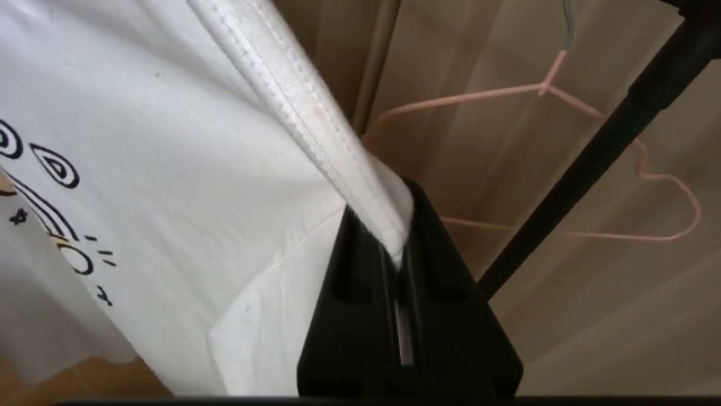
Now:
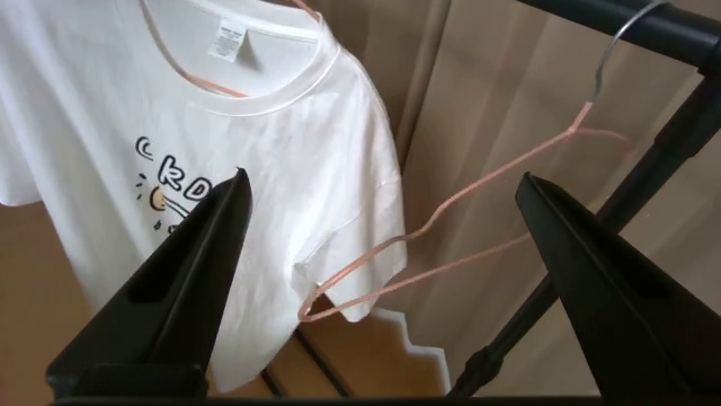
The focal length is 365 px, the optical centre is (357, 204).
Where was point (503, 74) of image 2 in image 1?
[467, 39]
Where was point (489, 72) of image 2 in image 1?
[453, 36]
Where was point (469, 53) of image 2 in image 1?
[433, 15]
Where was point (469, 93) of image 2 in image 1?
[432, 58]
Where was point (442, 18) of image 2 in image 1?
out of view
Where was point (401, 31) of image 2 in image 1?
out of view
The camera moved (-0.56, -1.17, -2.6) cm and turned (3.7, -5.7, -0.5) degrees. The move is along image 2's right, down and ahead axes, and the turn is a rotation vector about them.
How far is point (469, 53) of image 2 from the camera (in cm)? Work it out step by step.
In image 1: (433, 15)
Lens distortion: small
Without the rotation = (433, 15) rotated by (-3.7, 5.7, 0.5) degrees = (470, 40)
Parallax in y = 40 − 53 = -13 px
Pixels from centre = 40 − 204 = -164 px
Depth = (focal length × move down − pixels from centre × move ahead) / parallax = (365 × (-1.17) − (-164) × (-2.6)) / (-13) = (-427.05 − 426.4) / (-13) = -853.45 / (-13) = 65.7 cm
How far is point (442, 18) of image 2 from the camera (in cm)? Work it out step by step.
In image 1: out of view, so can't triangulate
Estimated depth ≈ 65.0 cm
